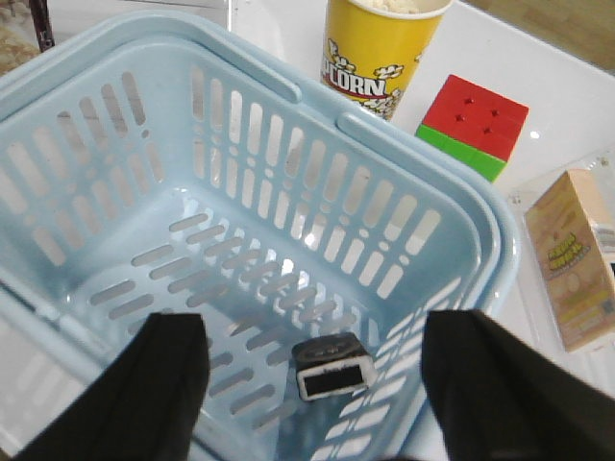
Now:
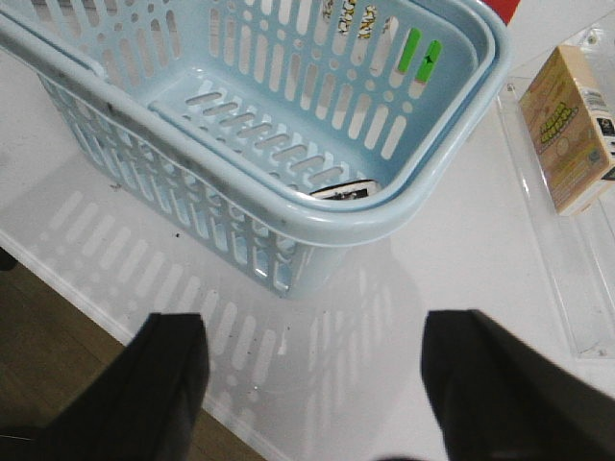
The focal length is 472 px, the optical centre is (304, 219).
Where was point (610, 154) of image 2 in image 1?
out of view
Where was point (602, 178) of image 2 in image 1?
out of view
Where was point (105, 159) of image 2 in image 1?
hidden
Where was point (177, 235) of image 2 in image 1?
hidden
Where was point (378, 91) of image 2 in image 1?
[372, 240]
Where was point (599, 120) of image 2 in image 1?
[612, 265]
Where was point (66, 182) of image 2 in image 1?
hidden
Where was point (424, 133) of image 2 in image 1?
[422, 291]
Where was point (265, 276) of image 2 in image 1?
out of view
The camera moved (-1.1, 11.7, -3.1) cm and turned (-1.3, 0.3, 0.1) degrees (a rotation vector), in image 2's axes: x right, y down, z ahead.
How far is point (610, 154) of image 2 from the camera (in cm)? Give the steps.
Same point in image 1: out of view, so can't triangulate
Depth by eye ≈ 41.0 cm
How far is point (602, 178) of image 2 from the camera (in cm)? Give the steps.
Same point in image 1: out of view, so can't triangulate
Depth by eye ≈ 41.9 cm
